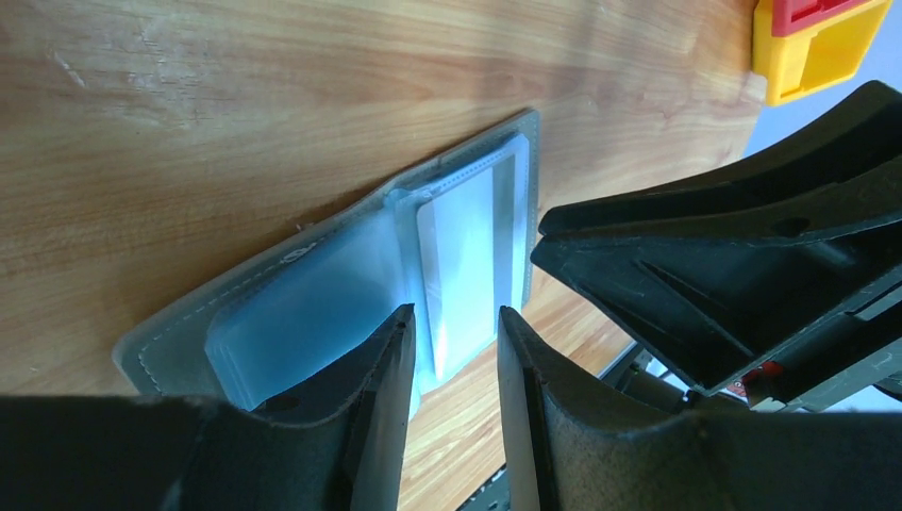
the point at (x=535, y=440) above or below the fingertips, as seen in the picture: below
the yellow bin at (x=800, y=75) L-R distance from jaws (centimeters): 30 right
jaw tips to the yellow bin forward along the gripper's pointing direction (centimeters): 30
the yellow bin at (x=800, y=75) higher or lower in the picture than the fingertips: higher
